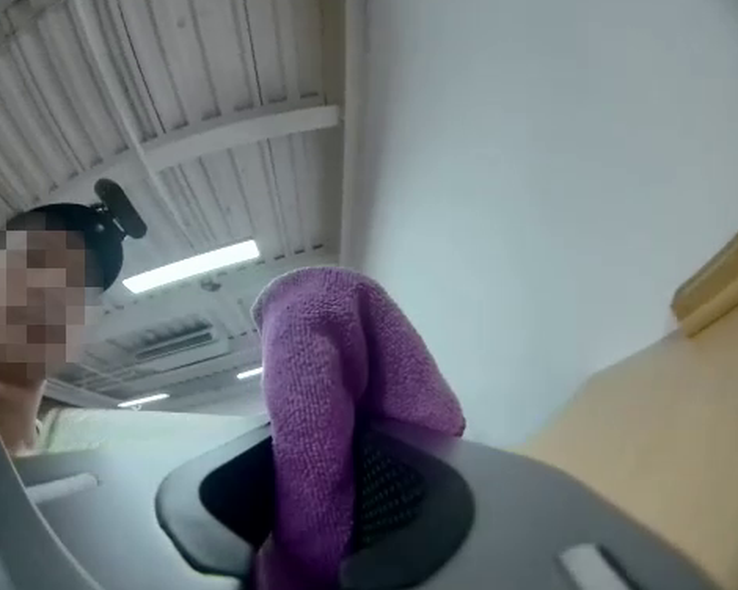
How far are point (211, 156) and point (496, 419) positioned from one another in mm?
2503

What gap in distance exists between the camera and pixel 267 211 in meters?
1.966

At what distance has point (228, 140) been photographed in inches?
43.74

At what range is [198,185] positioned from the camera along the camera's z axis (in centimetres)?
144.2

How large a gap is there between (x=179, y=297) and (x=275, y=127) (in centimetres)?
214.8

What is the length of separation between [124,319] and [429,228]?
10.832 ft

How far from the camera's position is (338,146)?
59.58 inches

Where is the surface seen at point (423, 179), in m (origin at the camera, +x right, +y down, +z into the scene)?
(0.281, -0.565, 1.119)

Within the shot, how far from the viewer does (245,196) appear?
174.2 centimetres

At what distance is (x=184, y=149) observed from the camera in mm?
1007

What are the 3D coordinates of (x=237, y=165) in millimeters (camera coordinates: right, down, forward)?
(-966, -1009, 1495)

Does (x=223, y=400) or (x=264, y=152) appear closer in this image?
(x=264, y=152)

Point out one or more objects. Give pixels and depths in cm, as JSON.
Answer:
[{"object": "cloth", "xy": [313, 421], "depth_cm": 6.8}]

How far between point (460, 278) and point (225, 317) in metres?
3.055

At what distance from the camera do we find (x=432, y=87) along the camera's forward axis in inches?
31.40

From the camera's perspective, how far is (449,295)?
1.270 metres

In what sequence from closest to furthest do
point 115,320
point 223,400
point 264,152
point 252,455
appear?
point 252,455 → point 264,152 → point 115,320 → point 223,400

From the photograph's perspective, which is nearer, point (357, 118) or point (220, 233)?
point (357, 118)
